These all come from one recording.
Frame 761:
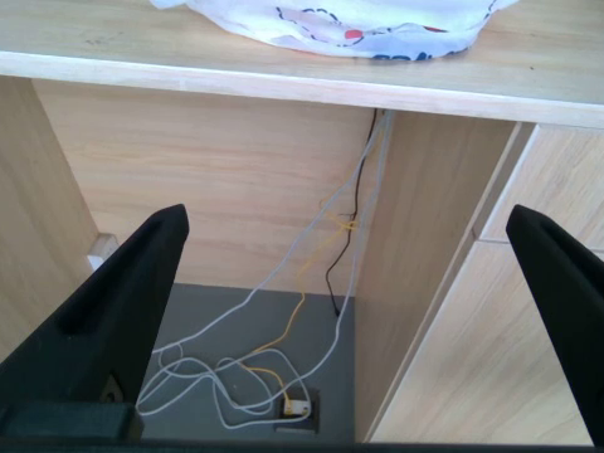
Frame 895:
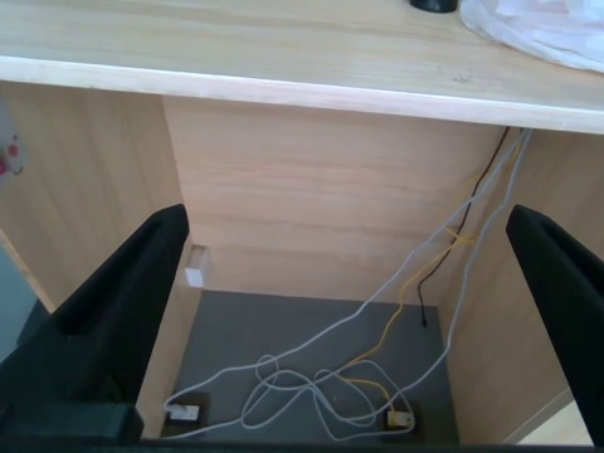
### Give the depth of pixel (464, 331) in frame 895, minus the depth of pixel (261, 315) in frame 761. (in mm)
-173 mm

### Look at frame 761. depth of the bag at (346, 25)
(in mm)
302 mm

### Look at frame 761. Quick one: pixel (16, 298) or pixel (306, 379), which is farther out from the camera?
Pixel (306, 379)

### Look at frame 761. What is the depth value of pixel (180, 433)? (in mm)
1024 mm

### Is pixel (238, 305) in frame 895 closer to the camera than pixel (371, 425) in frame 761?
No

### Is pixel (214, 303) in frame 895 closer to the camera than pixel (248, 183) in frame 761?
No

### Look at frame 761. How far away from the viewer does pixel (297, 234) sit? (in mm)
1095 mm

